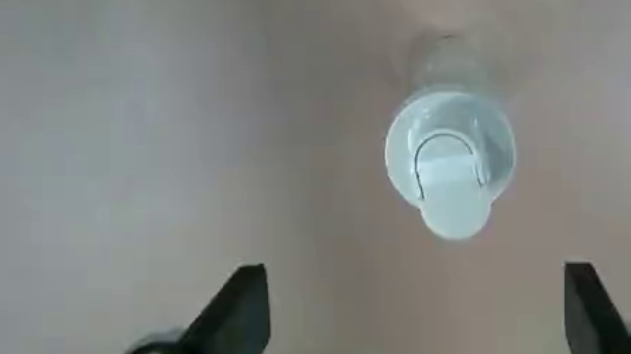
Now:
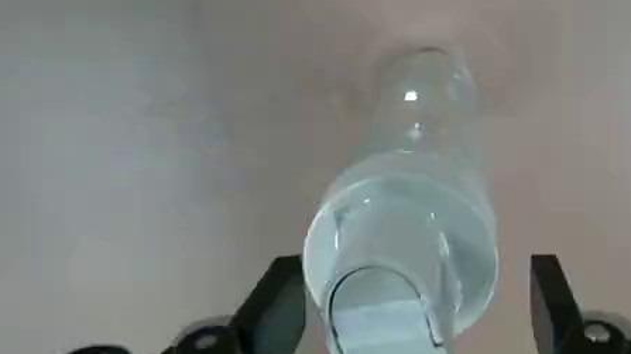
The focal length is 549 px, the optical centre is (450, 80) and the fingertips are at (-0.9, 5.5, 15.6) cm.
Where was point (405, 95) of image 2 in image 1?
[433, 67]
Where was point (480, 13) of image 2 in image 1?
[491, 6]
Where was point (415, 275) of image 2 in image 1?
[469, 139]
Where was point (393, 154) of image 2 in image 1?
[443, 83]
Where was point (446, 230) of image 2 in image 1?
[482, 128]
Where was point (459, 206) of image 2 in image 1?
[490, 113]
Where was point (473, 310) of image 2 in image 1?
[498, 185]
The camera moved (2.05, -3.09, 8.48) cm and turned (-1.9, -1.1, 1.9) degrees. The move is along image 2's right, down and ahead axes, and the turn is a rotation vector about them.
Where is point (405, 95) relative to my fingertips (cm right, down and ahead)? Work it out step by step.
Same point in image 1: (433, 67)
Lens distortion: small
With the camera's turn undone = (433, 67) rotated by (1.9, 1.1, -1.9) degrees = (443, 49)
Shift in y = 49 - 95 = -46 px
Pixels from centre = 49 - 80 = -31 px
Depth = (focal length * move down - pixels from centre * move ahead) / shift = (549 * (-3.09) - (-31) * 8.48) / (-46) = (-1696.41 - (-262.88)) / (-46) = -1433.53 / (-46) = 31.2 cm
Right of the camera = (x - centre x) * depth / focal length = (405 - 450) * 31.2 / 549 = -2.6 cm
Down from the camera = (y - centre y) * depth / focal length = (95 - 80) * 31.2 / 549 = 0.9 cm
Offset = (right, down, depth) - fingertips = (-2.6, 0.9, 31.2) - (-0.9, 5.5, 15.6) = (-1.7, -4.6, 15.6) cm
Would the fingertips close on that exact spot? no
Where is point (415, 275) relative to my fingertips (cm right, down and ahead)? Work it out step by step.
Same point in image 1: (469, 139)
Lens distortion: small
With the camera's turn undone = (469, 139) rotated by (1.9, 1.1, -1.9) degrees = (481, 120)
Shift in y = 120 - 275 = -155 px
Pixels from centre = 120 - 80 = 40 px
Depth = (focal length * move down - pixels from centre * move ahead) / shift = (549 * (-3.09) - 40 * 8.48) / (-155) = (-1696.41 - 339.2) / (-155) = -2035.61 / (-155) = 13.1 cm
Right of the camera = (x - centre x) * depth / focal length = (415 - 450) * 13.1 / 549 = -0.8 cm
Down from the camera = (y - centre y) * depth / focal length = (275 - 80) * 13.1 / 549 = 4.7 cm
Offset = (right, down, depth) - fingertips = (-0.8, 4.7, 13.1) - (-0.9, 5.5, 15.6) = (0.1, -0.8, -2.5) cm
Would the fingertips close on that exact spot? maybe
